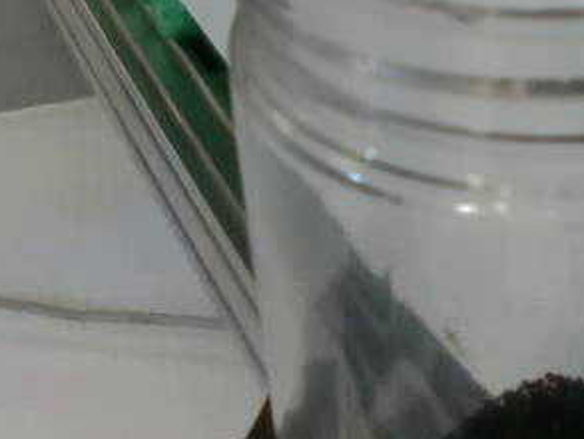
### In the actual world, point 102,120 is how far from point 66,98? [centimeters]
About 3.8 centimeters apart.

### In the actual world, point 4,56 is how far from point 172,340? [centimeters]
About 33.5 centimeters apart.

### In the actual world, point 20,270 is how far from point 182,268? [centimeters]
About 10.5 centimeters apart.

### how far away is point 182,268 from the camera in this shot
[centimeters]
It's 79.4 centimeters away.

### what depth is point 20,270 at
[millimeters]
Maybe 784 millimeters.

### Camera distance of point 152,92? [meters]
Approximately 0.827 meters.

